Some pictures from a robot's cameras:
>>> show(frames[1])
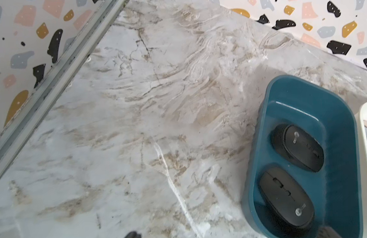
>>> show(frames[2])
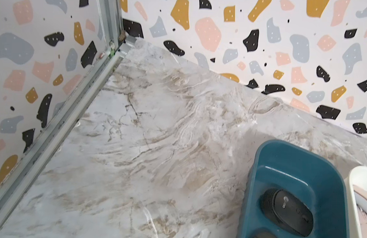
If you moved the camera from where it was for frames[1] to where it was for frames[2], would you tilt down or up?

Up.

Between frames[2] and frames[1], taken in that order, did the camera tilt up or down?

Down.

